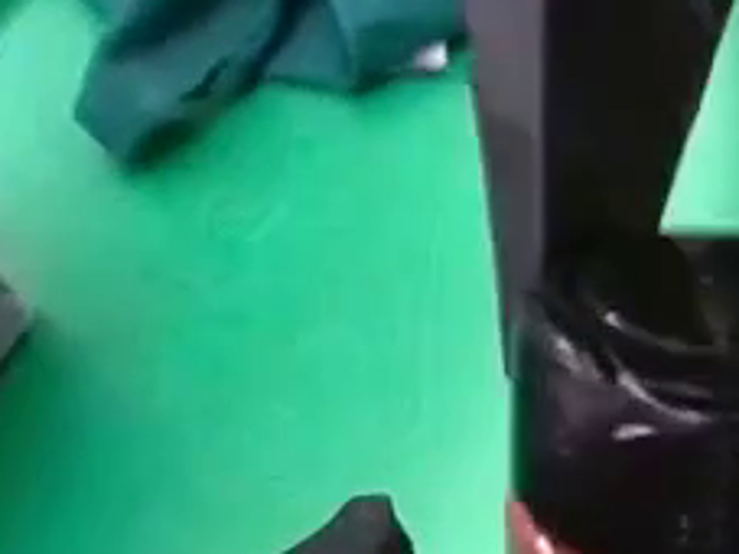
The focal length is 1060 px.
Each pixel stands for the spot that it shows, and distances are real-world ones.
range point (629,109) to point (151,128): 37.2 cm
point (151,128) z distance from camera: 46.7 cm
d_depth(point (138,122), point (532,474)): 36.9 cm
point (131,552) distance from viewpoint: 36.5 cm
range to point (542,464): 9.7 cm
point (629,109) camera range: 11.5 cm
